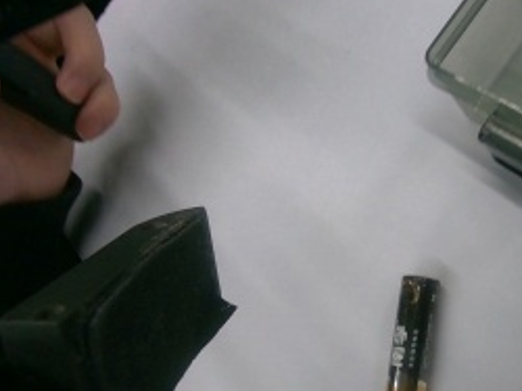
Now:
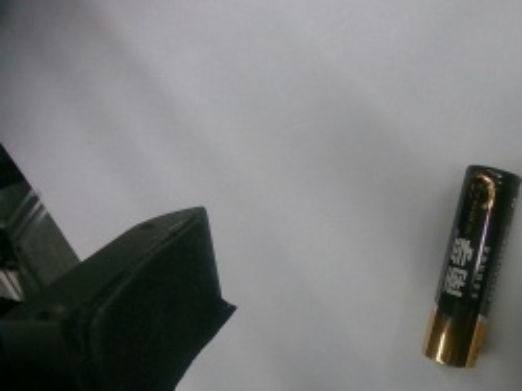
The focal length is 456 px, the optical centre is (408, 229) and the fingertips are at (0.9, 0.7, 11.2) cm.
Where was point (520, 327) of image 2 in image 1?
[452, 390]
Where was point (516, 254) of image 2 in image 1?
[443, 335]
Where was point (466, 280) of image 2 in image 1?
[404, 354]
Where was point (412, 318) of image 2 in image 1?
[373, 389]
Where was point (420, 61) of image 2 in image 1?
[373, 207]
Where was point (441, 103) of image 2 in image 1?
[387, 234]
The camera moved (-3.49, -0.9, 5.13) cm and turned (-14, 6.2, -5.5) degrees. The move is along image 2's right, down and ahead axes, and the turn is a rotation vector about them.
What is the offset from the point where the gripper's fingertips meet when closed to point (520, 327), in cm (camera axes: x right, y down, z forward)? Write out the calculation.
Same point in image 1: (452, 390)
Lens distortion: small
With the camera's turn undone = (452, 390) rotated by (14, -6.2, 5.5) degrees = (392, 273)
Disparity in x = 392 - 520 = -128 px
Pixels from centre = 392 - 408 = -16 px
Depth = (focal length * move right - pixels from centre * move ahead) / disparity = (456 * (-3.49) - (-16) * 5.13) / (-128) = (-1591.44 - (-82.08)) / (-128) = -1509.36 / (-128) = 11.8 cm
Right of the camera = (x - centre x) * depth / focal length = (520 - 408) * 11.8 / 456 = 2.9 cm
Down from the camera = (y - centre y) * depth / focal length = (327 - 229) * 11.8 / 456 = 2.5 cm
Offset = (right, down, depth) - fingertips = (2.9, 2.5, 11.8) - (0.9, 0.7, 11.2) = (2.0, 1.8, 0.6) cm
Between the fingers? no
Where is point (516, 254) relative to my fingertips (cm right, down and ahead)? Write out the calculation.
Same point in image 1: (443, 335)
Lens distortion: small
With the camera's turn undone = (443, 335) rotated by (14, -6.2, 5.5) degrees = (388, 222)
Disparity in x = 388 - 516 = -128 px
Pixels from centre = 388 - 408 = -20 px
Depth = (focal length * move right - pixels from centre * move ahead) / disparity = (456 * (-3.49) - (-20) * 5.13) / (-128) = (-1591.44 - (-102.6)) / (-128) = -1488.84 / (-128) = 11.6 cm
Right of the camera = (x - centre x) * depth / focal length = (516 - 408) * 11.6 / 456 = 2.7 cm
Down from the camera = (y - centre y) * depth / focal length = (254 - 229) * 11.6 / 456 = 0.6 cm
Offset = (right, down, depth) - fingertips = (2.7, 0.6, 11.6) - (0.9, 0.7, 11.2) = (1.8, -0.1, 0.4) cm
Between the fingers? yes
